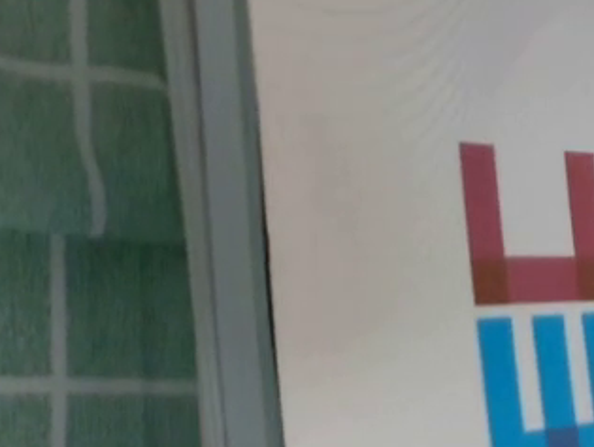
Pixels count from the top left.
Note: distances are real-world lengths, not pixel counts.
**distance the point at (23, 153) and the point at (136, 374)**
4.6 cm

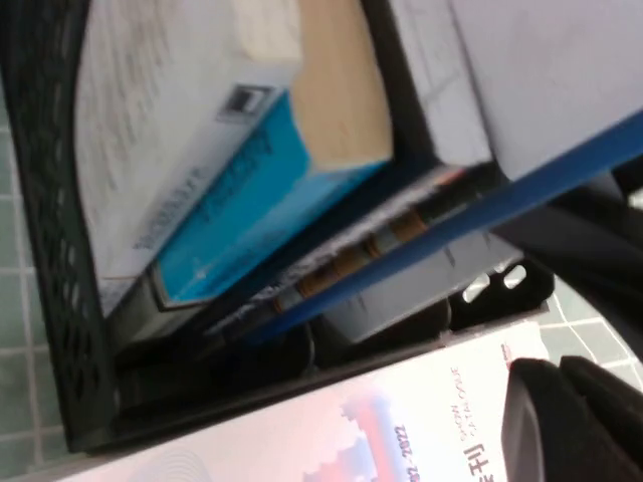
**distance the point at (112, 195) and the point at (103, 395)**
7.7 cm

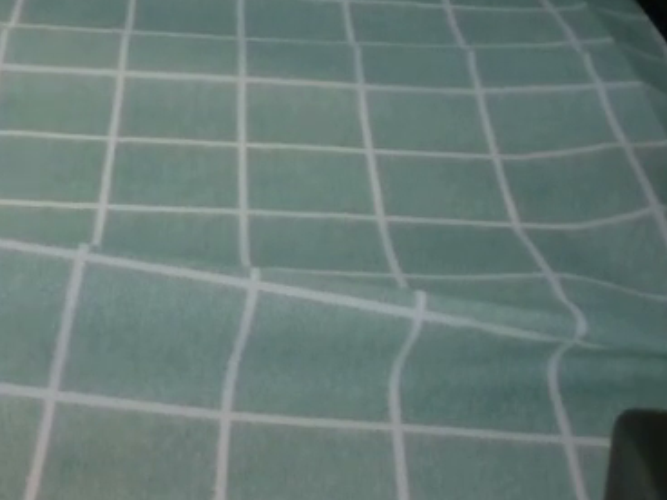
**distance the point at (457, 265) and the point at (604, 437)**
7.8 cm

